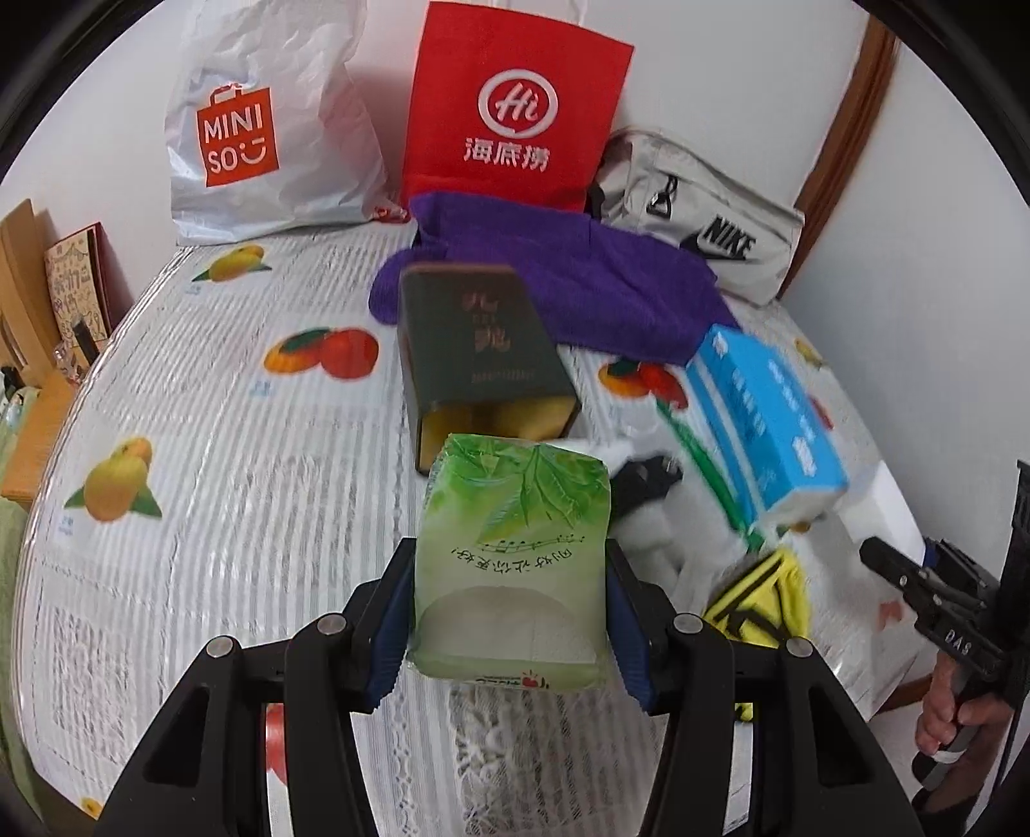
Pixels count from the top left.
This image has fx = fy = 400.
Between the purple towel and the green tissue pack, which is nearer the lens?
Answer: green tissue pack
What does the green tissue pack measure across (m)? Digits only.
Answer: 0.051
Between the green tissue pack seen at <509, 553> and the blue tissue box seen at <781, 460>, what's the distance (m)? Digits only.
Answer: 0.209
